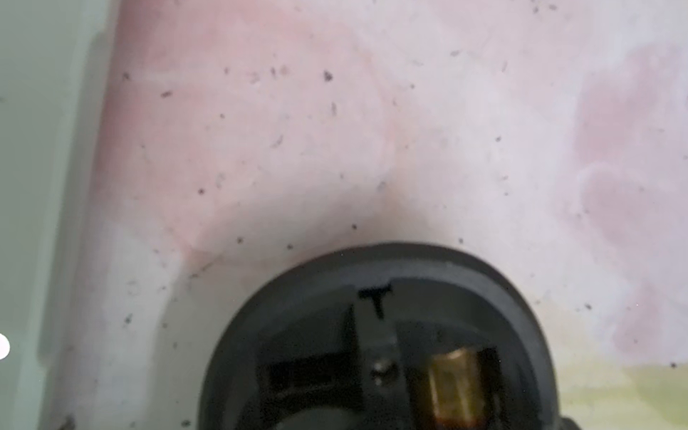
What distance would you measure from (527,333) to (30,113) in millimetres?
88

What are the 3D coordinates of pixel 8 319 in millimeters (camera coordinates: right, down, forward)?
(-57, 16, 89)

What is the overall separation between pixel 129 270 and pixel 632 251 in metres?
0.109

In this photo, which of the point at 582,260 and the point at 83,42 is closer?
the point at 83,42

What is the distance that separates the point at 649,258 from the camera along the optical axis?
10.9cm

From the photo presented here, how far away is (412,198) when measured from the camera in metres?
0.100

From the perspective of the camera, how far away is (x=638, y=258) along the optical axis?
10.8 centimetres

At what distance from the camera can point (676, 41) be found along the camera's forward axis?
0.100 metres

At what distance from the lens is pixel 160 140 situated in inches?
3.61

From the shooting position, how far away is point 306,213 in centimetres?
9.7

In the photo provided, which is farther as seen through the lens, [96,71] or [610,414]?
[610,414]

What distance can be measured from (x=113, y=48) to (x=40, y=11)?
0.012m

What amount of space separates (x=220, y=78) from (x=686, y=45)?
10.3 centimetres

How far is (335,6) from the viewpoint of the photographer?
91 millimetres

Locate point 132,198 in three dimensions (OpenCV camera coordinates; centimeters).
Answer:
(-3.9, -0.3, 9.3)

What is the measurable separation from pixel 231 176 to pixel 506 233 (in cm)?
5.9

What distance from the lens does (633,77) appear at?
10.1 cm

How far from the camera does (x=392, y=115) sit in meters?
0.096

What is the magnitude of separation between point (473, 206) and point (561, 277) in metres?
0.027

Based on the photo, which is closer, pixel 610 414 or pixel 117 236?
pixel 117 236

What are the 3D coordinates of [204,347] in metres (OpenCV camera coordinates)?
(-0.027, 0.024, 0.100)
